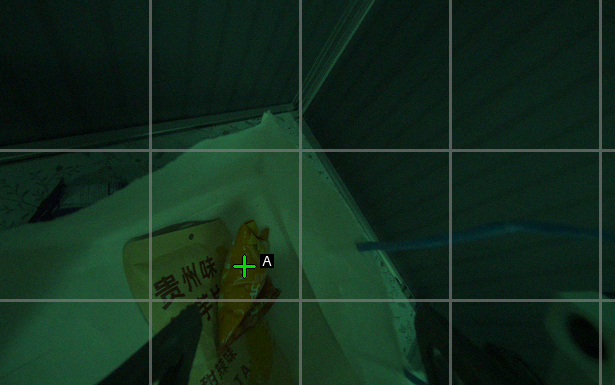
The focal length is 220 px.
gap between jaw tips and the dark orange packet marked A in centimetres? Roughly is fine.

18cm

